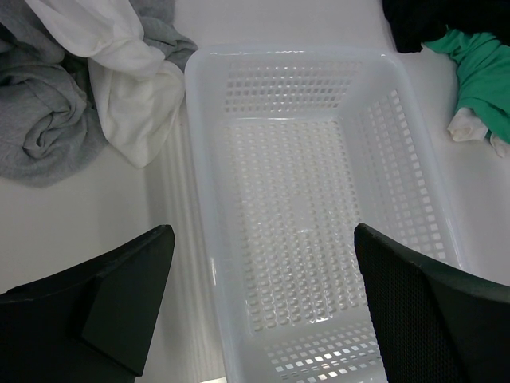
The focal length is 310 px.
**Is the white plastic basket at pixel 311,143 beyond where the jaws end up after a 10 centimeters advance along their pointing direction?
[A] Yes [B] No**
[A]

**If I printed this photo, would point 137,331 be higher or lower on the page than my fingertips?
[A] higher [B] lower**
[B]

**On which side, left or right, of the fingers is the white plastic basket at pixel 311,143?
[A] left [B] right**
[B]

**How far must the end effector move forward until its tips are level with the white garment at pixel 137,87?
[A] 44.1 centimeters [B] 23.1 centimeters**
[B]

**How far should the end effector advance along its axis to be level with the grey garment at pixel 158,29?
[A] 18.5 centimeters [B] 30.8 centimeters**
[B]

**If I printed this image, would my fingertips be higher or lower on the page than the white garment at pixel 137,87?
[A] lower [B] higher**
[A]

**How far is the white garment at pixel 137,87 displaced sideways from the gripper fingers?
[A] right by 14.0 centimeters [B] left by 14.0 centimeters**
[B]

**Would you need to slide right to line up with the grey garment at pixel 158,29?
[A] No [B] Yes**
[A]

